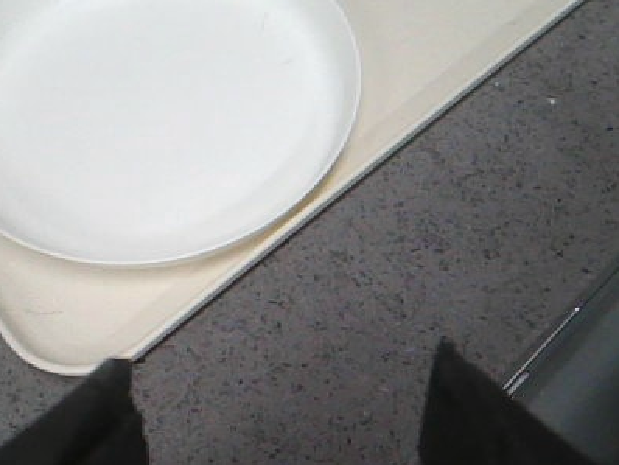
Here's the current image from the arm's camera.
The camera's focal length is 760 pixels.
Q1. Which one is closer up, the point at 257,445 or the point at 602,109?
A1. point at 257,445

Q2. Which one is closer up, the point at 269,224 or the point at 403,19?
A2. point at 269,224

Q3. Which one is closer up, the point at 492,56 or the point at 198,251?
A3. point at 198,251

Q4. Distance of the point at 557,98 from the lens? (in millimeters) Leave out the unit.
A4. 346

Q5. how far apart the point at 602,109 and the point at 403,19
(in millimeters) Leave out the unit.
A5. 101

